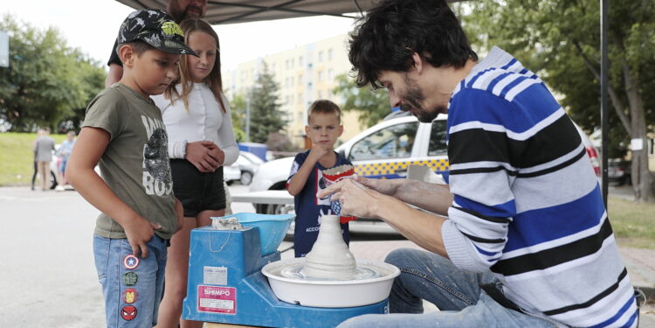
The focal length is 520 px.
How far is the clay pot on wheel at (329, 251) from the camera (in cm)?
170.9
